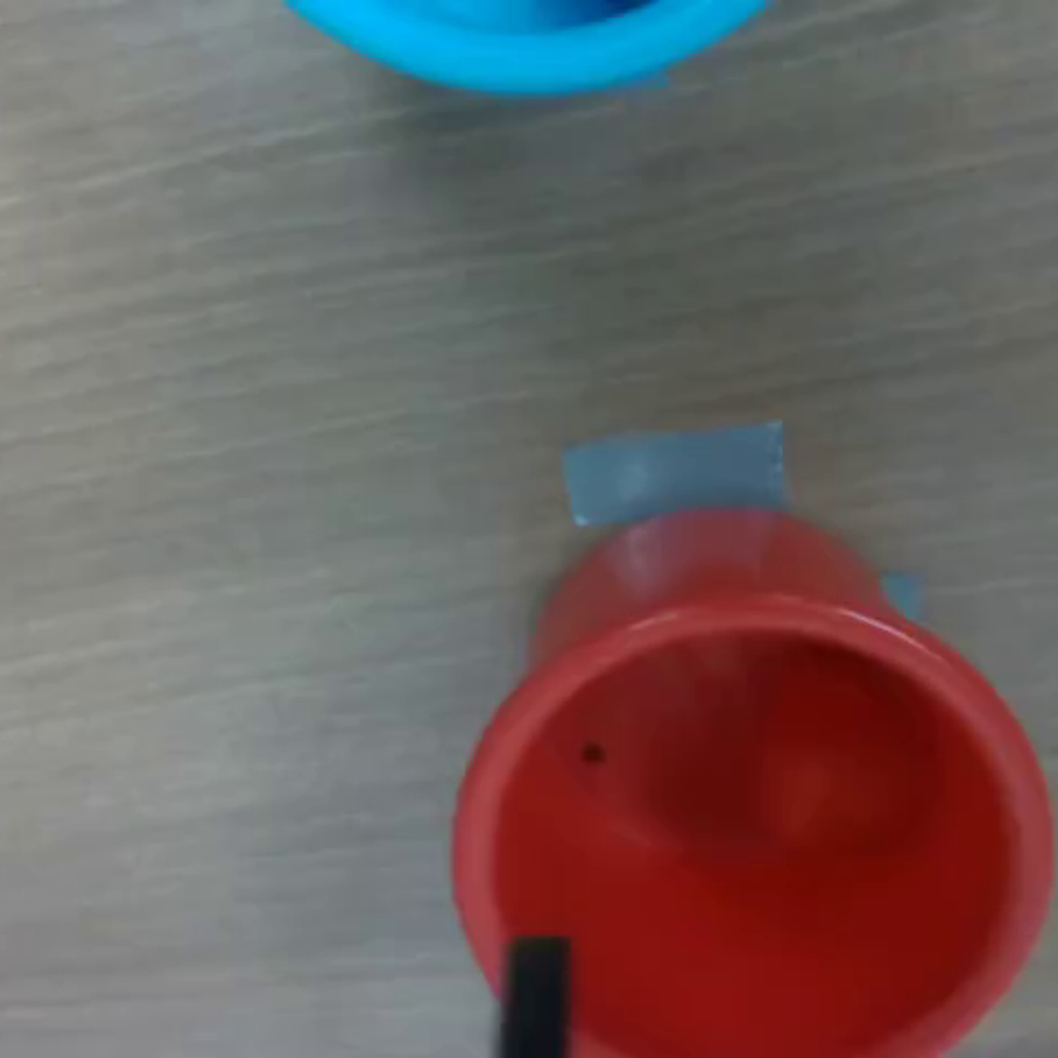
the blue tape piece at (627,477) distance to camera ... 27 cm.
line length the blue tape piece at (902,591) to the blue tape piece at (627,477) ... 6 cm.
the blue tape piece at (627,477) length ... 4 cm.
